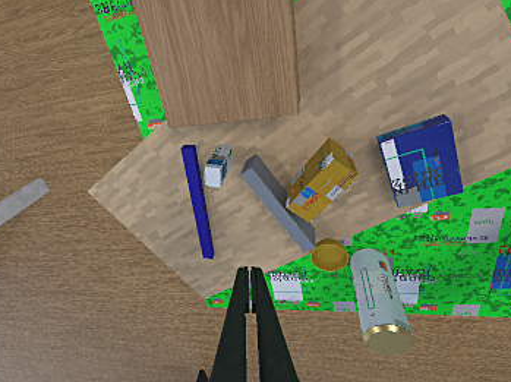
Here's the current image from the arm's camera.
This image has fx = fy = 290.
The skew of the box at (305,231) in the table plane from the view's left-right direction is 53 degrees.
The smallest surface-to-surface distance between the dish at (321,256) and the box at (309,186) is 7.7 cm.
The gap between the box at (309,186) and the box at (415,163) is 3.2 cm.
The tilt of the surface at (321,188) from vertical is 90 degrees.
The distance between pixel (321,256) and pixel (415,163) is 19.9 cm.
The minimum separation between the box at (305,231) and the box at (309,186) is 1.1 cm.
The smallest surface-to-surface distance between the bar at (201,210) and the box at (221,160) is 3.1 cm.
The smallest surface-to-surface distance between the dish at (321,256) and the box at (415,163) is 9.8 cm.
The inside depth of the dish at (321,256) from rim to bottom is 1.4 cm.
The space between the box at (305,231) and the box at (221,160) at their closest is 1.9 cm.
